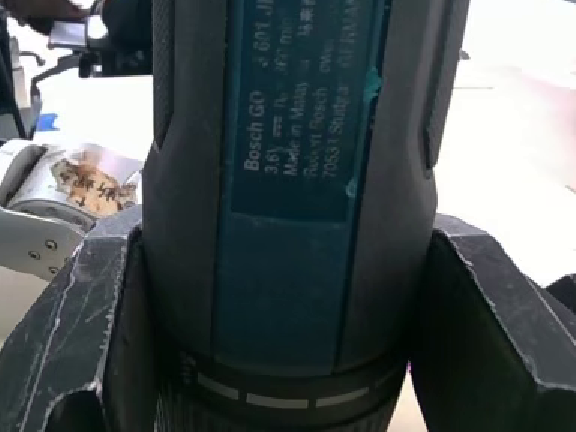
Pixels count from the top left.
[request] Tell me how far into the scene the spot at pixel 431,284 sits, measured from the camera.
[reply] about 0.077m
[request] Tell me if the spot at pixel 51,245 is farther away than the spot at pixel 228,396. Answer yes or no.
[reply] yes
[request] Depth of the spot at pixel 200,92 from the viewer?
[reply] about 0.060m
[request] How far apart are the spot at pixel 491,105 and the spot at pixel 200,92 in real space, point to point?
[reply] about 0.594m
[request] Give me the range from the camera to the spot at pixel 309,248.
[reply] about 0.065m
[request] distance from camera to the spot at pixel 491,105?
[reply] about 0.606m
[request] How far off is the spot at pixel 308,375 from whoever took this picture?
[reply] about 0.074m
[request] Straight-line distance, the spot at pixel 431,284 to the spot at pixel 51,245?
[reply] about 0.206m
